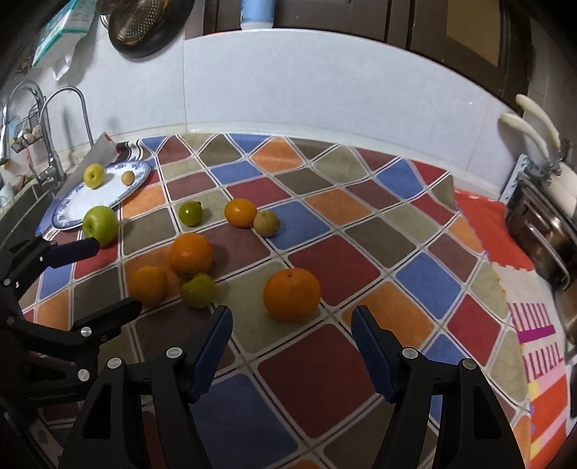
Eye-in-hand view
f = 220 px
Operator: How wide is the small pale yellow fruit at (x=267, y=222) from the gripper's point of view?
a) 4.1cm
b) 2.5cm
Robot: b
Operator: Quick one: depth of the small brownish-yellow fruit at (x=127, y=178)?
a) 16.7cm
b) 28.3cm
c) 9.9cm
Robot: b
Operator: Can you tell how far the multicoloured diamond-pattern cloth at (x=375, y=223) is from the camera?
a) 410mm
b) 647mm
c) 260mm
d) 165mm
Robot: c
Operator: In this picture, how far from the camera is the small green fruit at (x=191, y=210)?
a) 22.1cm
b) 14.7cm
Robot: a
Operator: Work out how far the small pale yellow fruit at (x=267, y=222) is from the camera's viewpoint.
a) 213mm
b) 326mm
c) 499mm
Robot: a
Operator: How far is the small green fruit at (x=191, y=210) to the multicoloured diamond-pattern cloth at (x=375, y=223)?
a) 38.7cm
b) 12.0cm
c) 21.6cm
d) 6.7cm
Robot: c
